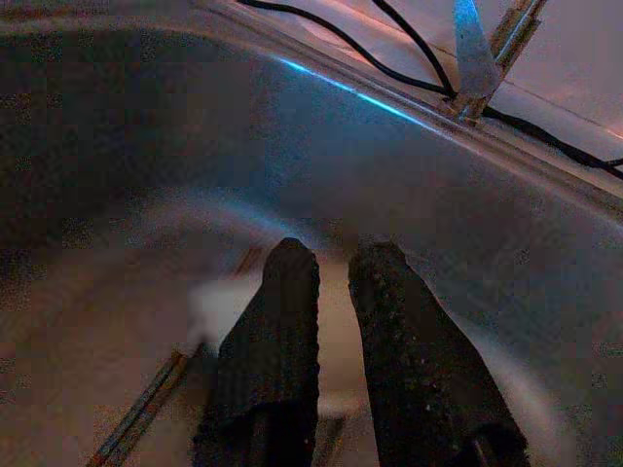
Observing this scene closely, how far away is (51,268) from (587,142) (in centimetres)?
45.7

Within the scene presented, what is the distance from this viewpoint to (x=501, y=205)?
0.314 meters

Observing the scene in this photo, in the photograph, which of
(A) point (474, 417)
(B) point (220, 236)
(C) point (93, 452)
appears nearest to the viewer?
(A) point (474, 417)

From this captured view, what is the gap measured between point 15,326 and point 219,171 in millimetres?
185

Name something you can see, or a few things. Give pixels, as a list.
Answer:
- dish (321, 369)

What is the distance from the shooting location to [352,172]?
337 mm

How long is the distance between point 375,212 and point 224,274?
14.4 cm

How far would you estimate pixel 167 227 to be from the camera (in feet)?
1.103

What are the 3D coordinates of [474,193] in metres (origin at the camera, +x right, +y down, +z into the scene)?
(0.133, -0.030, 0.317)

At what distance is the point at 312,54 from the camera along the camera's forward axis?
327mm

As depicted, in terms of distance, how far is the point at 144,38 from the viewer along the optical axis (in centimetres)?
25.8

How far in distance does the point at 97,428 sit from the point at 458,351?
25.7 centimetres

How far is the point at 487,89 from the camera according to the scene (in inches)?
11.52

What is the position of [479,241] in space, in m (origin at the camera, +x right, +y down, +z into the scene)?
(0.144, 0.011, 0.332)

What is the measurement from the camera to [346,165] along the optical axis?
1.103 ft

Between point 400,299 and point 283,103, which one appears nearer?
point 400,299

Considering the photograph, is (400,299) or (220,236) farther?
(220,236)

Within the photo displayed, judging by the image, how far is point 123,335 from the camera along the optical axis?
275 mm
